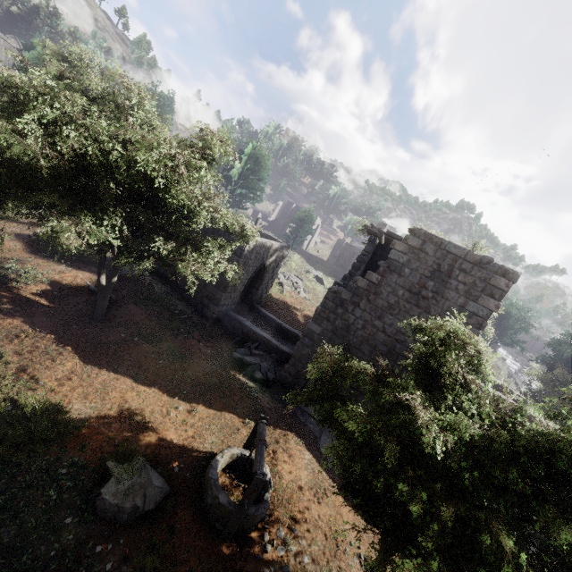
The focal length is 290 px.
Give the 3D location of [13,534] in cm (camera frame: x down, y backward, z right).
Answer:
(486, -561, -533)

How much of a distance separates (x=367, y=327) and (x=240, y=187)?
23.3 meters

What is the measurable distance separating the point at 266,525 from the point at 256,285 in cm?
1281

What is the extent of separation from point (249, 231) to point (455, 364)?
8.13m

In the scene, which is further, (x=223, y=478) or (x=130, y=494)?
(x=223, y=478)

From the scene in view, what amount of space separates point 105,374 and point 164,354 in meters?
2.30

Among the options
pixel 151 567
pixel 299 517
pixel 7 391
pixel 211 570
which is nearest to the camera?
pixel 151 567

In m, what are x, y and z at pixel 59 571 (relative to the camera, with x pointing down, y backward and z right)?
(5.51, -5.52, -4.37)

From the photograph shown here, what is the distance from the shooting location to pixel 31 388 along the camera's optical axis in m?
7.84

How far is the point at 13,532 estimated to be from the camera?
5.61 m

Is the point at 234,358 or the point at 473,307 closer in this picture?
the point at 473,307

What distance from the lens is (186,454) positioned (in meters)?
8.52

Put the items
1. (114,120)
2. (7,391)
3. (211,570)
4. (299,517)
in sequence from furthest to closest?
(114,120) > (299,517) > (7,391) > (211,570)

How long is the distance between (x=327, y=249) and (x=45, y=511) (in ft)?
194

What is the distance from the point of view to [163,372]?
34.7ft

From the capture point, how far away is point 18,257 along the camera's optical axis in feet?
43.4

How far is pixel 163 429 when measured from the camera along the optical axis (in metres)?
8.79

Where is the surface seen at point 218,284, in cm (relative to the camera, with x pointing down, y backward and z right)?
(-7, -1530, -361)

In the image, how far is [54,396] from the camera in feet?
26.2

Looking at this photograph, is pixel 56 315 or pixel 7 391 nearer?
pixel 7 391

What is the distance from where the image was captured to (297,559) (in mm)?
7355

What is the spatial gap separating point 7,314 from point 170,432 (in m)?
7.08

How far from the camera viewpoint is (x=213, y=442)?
364 inches
